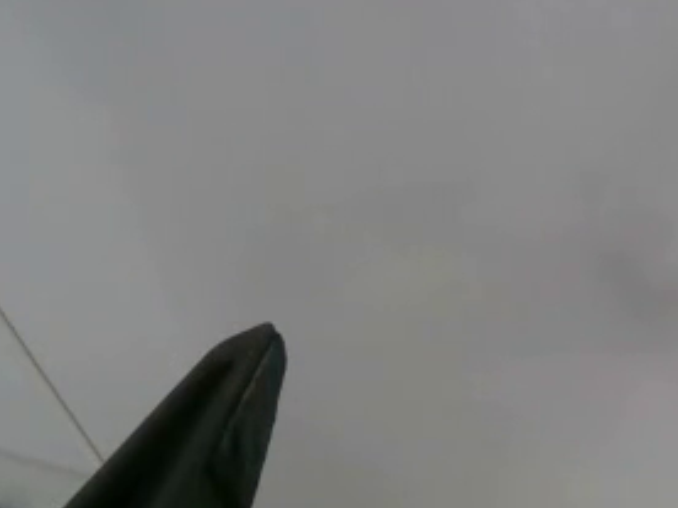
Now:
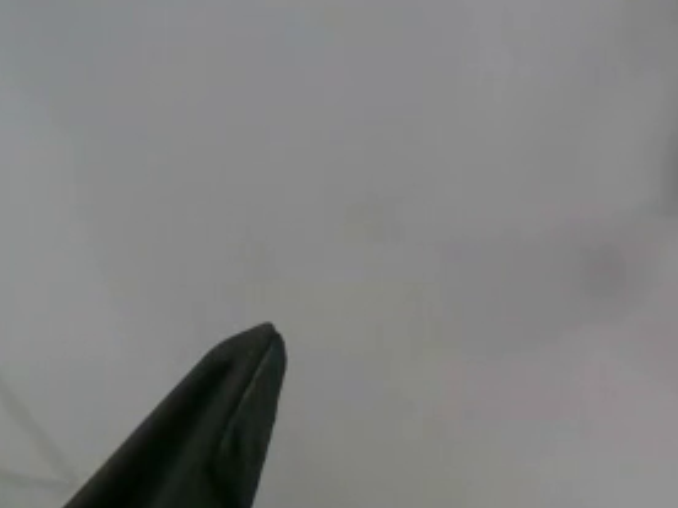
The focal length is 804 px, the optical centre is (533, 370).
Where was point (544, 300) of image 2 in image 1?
[604, 323]
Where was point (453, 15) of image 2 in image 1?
[530, 28]
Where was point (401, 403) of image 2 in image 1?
[448, 419]
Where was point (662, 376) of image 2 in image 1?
out of view
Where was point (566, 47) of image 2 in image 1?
[649, 65]
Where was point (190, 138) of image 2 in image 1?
[246, 144]
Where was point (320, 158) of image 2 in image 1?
[380, 169]
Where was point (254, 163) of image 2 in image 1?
[310, 171]
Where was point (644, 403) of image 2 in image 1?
out of view
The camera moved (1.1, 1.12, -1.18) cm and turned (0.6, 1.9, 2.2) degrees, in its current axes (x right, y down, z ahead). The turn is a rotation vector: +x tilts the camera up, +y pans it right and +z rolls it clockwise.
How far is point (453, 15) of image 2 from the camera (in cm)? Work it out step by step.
Same point in image 1: (530, 28)
Lens distortion: small
Corrected for the turn = (530, 28) rotated by (-0.6, -1.9, -2.2) degrees = (490, 38)
Parallax in x = 490 - 453 = 37 px
Pixels from centre = 490 - 533 = -43 px
Depth = (focal length × move right - pixels from centre × move ahead) / parallax = (804 × 1.1 - (-43) × (-1.18)) / 37 = (884.4 - 50.74) / 37 = 833.66 / 37 = 22.5 cm
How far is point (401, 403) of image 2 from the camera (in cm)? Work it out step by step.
Same point in image 1: (448, 419)
Lens distortion: small
Corrected for the turn = (448, 419) rotated by (-0.6, -1.9, -2.2) degrees = (423, 431)
Parallax in y = 431 - 403 = 28 px
Pixels from centre = 431 - 370 = 61 px
Depth = (focal length × move down - pixels from centre × move ahead) / parallax = (804 × 1.12 - 61 × (-1.18)) / 28 = (900.48 - (-71.98)) / 28 = 972.46 / 28 = 34.7 cm
